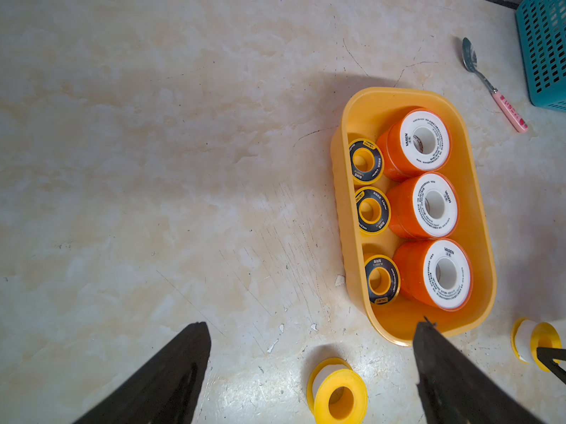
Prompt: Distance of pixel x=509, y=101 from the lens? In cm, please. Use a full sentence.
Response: Along the camera's viewing axis, pixel x=509, y=101 is 36.1 cm out.

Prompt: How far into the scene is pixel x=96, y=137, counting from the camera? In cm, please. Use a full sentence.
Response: The range from the camera to pixel x=96, y=137 is 24.7 cm.

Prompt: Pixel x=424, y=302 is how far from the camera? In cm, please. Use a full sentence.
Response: From where the picture was taken, pixel x=424, y=302 is about 24.6 cm away.

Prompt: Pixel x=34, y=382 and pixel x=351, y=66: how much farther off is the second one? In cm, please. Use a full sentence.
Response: The additional distance from the camera to pixel x=351, y=66, beyond pixel x=34, y=382, is 9.6 cm.

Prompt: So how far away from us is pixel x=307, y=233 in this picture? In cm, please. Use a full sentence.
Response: Looking through the camera, pixel x=307, y=233 is about 27.1 cm away.

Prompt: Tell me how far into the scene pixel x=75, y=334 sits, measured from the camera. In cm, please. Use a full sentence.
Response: The range from the camera to pixel x=75, y=334 is 22.5 cm.

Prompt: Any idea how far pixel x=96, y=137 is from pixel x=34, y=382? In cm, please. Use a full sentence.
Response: The distance of pixel x=96, y=137 from pixel x=34, y=382 is about 20.1 cm.

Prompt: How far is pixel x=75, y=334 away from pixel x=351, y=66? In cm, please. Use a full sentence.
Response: The distance separating pixel x=75, y=334 and pixel x=351, y=66 is roughly 40.2 cm.

